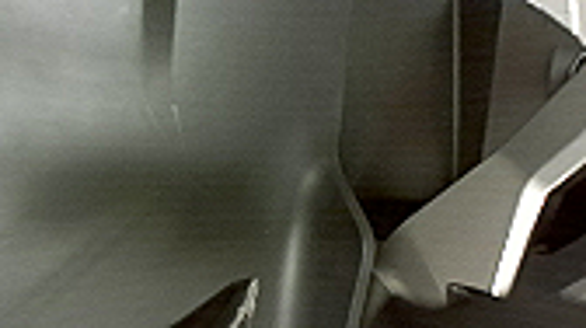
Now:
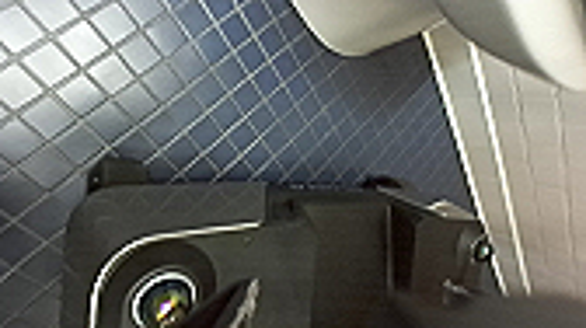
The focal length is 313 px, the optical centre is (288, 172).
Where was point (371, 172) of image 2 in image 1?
hidden
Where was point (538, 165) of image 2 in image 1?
out of view
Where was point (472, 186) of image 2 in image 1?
hidden
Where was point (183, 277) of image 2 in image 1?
out of view
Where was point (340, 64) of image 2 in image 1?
out of view
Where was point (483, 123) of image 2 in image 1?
out of view
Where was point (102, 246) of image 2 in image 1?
out of view
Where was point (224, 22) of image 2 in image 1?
out of view
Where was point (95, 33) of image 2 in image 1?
out of view
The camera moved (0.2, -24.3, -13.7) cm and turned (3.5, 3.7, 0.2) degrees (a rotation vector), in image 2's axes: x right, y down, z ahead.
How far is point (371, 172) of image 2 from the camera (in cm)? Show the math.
Match in image 1: hidden, so can't triangulate
Depth ≈ 79.3 cm
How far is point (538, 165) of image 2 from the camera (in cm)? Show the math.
Match in image 1: out of view, so can't triangulate
Depth ≈ 82.3 cm
